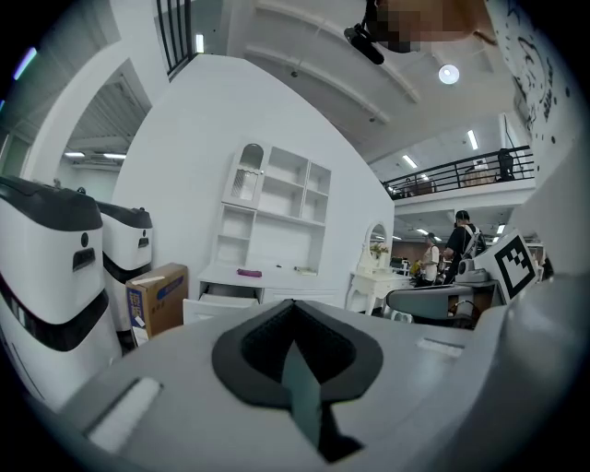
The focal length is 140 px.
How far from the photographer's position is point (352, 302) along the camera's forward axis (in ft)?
5.732

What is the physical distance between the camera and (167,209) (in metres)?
1.003

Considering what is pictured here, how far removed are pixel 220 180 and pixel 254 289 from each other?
1.045 m

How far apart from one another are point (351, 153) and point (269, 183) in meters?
1.431

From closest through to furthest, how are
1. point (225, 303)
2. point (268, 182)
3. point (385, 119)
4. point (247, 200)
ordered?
point (225, 303)
point (247, 200)
point (268, 182)
point (385, 119)

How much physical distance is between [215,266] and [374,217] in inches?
86.80

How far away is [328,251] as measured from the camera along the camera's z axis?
1.636 metres

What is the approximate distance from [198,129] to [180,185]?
64.1 cm

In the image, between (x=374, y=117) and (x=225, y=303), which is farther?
(x=374, y=117)

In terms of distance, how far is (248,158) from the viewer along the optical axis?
1.069m

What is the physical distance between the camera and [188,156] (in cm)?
105.8

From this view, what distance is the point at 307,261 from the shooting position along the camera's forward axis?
1.533 m

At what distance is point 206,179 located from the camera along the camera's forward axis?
1.133 metres

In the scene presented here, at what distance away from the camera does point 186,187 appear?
106.9cm

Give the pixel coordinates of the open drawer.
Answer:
(219, 306)

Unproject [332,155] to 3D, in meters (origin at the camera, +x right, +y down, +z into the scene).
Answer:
(0.515, -1.046, 1.681)

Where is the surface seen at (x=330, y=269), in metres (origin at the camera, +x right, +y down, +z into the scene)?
(0.452, 0.449, 1.651)

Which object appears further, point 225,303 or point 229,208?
point 229,208
